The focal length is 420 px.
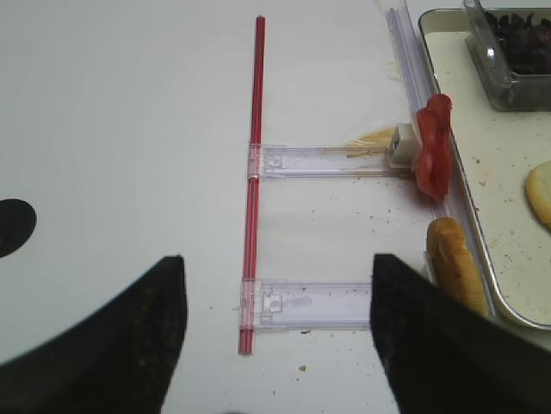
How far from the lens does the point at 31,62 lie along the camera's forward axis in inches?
19.67

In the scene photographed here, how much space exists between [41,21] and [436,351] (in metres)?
0.62

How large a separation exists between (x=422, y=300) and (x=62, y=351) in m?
0.07

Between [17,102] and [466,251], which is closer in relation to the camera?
[466,251]

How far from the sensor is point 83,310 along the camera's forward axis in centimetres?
33.5

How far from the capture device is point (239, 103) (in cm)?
45.3

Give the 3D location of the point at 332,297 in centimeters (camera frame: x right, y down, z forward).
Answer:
(4.5, 8.7, 33.4)

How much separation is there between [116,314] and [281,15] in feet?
1.68

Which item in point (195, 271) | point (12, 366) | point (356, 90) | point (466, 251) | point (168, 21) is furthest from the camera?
point (168, 21)

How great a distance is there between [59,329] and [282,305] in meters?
0.17

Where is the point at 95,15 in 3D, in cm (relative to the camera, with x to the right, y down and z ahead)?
(-23.2, -22.1, 54.8)

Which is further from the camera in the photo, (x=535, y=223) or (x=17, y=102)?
(x=17, y=102)

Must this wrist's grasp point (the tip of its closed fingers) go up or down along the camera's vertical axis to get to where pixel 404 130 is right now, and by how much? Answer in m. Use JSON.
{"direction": "up", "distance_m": 0.077}

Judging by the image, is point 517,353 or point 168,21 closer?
point 517,353

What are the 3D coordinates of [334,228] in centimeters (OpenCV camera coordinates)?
(5.1, 3.7, 36.8)

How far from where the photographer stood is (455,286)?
0.26 m

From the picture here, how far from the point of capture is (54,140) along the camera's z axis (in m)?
0.43

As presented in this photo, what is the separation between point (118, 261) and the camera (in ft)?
1.17

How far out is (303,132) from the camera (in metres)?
0.43

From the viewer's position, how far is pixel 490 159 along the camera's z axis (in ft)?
1.32

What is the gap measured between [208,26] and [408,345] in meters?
0.51

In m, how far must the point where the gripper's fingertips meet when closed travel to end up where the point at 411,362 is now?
0.04

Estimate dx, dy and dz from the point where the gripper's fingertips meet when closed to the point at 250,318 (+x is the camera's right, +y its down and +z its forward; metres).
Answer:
(-0.021, 0.074, 0.205)

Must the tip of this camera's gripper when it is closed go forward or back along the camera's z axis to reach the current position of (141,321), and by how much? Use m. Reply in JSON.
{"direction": "back", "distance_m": 0.035}

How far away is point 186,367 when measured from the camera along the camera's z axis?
0.31 m

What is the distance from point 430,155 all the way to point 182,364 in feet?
0.83

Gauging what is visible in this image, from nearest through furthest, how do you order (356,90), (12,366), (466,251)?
(12,366) < (466,251) < (356,90)
